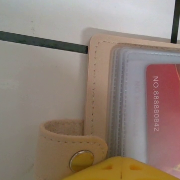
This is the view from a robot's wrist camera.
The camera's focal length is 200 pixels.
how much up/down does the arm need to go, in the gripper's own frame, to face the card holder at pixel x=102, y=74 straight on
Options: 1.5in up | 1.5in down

1.5in up

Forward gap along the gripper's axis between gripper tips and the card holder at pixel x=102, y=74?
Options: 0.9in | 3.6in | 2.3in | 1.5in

0.9in

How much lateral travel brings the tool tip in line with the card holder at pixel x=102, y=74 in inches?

0.4in left

